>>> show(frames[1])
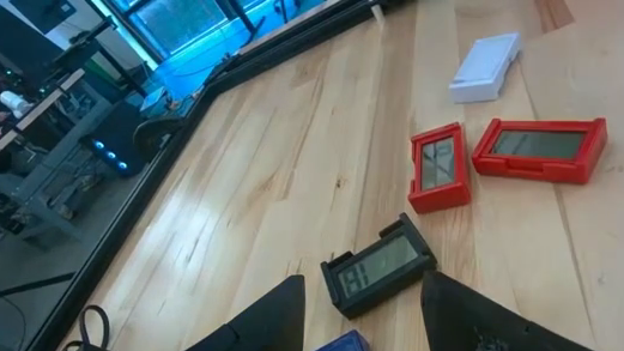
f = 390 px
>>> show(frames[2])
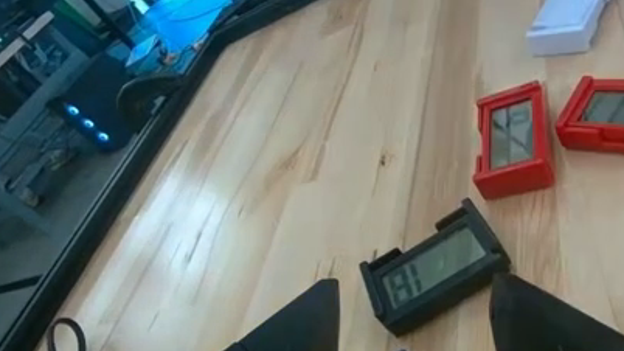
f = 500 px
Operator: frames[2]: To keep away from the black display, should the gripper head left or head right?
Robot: left
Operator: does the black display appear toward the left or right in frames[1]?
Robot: right
